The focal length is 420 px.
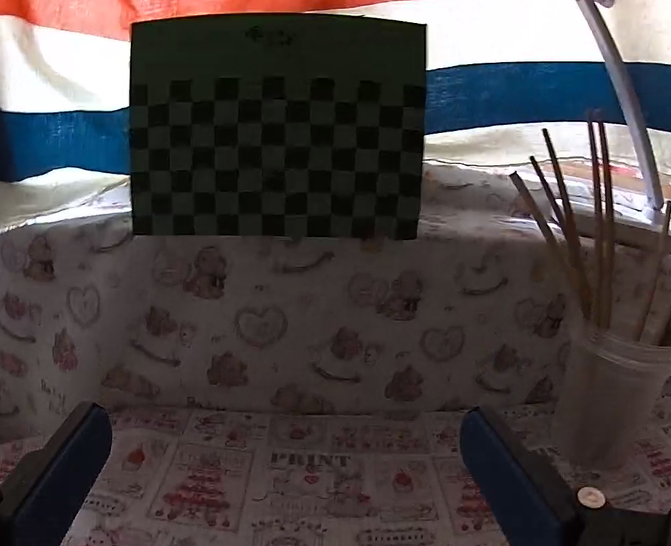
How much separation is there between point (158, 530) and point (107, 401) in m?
0.133

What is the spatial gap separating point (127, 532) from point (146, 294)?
0.508 ft

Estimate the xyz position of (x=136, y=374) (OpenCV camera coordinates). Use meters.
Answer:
(-0.145, 0.075, 0.273)

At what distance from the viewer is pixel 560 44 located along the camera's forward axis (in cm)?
32.8

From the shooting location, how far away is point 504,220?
0.345 metres

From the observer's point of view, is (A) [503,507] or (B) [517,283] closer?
(A) [503,507]

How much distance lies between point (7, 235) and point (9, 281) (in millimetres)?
36

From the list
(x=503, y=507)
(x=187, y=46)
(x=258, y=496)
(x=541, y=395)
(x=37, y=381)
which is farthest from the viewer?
(x=541, y=395)

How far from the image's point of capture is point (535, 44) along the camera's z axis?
333 millimetres

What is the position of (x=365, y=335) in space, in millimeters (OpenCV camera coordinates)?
(21, 43, 286)

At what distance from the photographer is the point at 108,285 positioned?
0.825 ft

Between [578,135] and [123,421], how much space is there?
0.494m

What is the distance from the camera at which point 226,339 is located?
0.896 feet

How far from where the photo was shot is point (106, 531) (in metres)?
0.165

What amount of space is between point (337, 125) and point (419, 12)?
0.733 feet

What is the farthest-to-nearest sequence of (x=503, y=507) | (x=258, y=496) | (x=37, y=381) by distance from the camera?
(x=37, y=381)
(x=258, y=496)
(x=503, y=507)

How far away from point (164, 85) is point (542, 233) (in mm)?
270

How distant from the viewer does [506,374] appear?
31.0 centimetres

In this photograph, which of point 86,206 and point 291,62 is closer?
point 291,62

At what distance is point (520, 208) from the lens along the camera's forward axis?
0.383 meters

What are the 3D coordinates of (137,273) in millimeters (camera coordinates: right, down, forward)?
(-130, -1, 251)

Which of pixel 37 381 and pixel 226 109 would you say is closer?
pixel 226 109

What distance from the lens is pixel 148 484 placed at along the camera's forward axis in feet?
0.685
